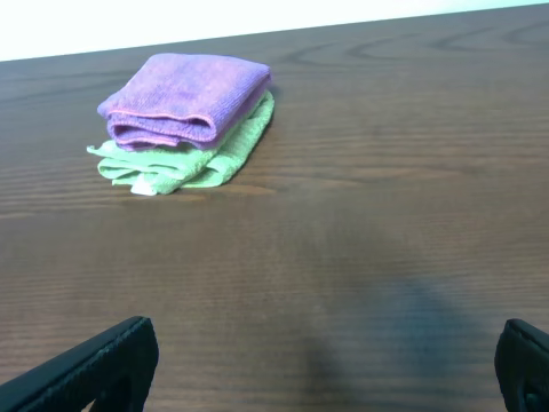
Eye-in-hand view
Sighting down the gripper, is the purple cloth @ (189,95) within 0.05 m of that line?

no

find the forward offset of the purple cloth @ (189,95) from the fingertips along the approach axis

0.247 m

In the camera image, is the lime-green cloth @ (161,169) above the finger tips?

yes

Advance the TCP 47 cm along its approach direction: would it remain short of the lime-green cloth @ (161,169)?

no

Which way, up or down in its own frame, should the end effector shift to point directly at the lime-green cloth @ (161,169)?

down

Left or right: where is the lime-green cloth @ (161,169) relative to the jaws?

left

